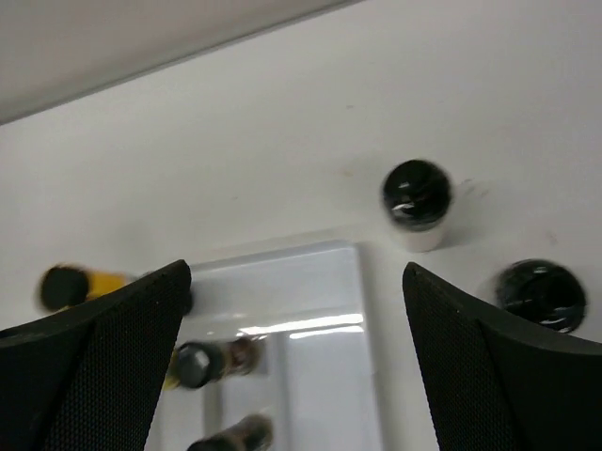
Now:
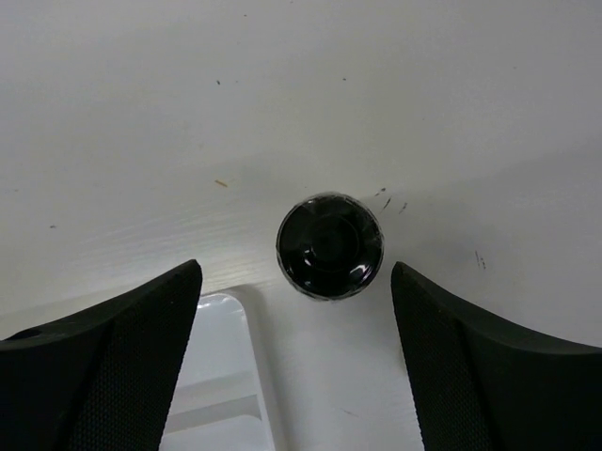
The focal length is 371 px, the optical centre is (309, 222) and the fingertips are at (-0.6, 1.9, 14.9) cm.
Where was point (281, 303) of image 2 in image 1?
[383, 256]
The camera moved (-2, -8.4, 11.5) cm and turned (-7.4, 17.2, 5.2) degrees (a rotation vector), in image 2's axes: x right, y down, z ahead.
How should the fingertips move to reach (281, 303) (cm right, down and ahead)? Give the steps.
In image 1: (383, 256)
Lens distortion: small
Without the rotation = (383, 256) rotated by (7.4, -17.2, -5.2) degrees = (271, 206)
Disparity in y = 206 - 303 = -97 px
Pixels from centre = 206 - 222 = -16 px
Depth = (focal length * move down - pixels from centre * move ahead) / disparity = (371 * (-8.4) - (-16) * 11.5) / (-97) = (-3116.4 - (-184)) / (-97) = -2932.4 / (-97) = 30.2 cm
Right of the camera = (x - centre x) * depth / focal length = (281 - 309) * 30.2 / 371 = -2.3 cm
Down from the camera = (y - centre y) * depth / focal length = (303 - 222) * 30.2 / 371 = 6.6 cm
From the fingertips = (right, down, depth) - fingertips = (-2.3, 6.6, 30.2) - (-0.6, 1.9, 14.9) = (-1.7, 4.7, 15.3) cm
Between the fingers? no
